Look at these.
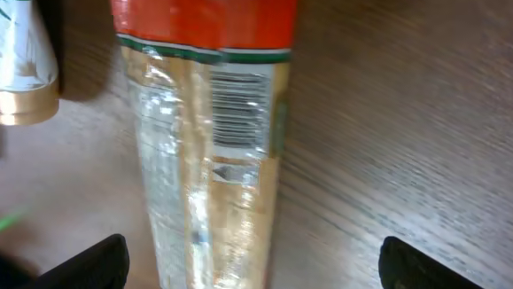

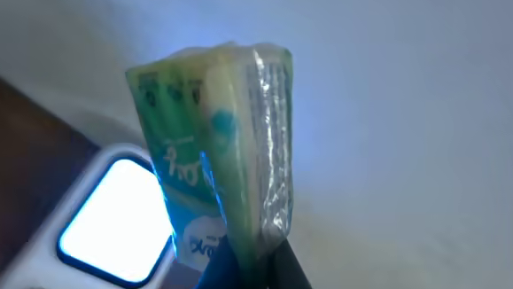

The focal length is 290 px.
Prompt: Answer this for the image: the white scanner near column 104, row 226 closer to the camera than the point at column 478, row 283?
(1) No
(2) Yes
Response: (2)

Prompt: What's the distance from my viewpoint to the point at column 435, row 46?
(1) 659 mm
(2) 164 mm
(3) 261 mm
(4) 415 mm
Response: (2)

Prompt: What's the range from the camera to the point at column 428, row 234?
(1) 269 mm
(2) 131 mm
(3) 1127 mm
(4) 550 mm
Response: (1)

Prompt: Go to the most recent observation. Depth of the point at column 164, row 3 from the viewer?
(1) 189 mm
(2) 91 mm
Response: (1)

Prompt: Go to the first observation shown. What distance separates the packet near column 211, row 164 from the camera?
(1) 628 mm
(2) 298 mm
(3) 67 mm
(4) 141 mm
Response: (4)

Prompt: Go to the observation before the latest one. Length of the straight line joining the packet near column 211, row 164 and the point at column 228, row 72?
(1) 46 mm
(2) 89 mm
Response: (1)

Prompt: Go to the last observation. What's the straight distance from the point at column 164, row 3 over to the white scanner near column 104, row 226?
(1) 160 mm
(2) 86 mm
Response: (1)

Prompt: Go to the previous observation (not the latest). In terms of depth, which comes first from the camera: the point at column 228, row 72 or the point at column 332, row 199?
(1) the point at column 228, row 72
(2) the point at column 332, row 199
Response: (1)

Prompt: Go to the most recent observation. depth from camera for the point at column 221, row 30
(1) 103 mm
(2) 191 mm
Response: (2)

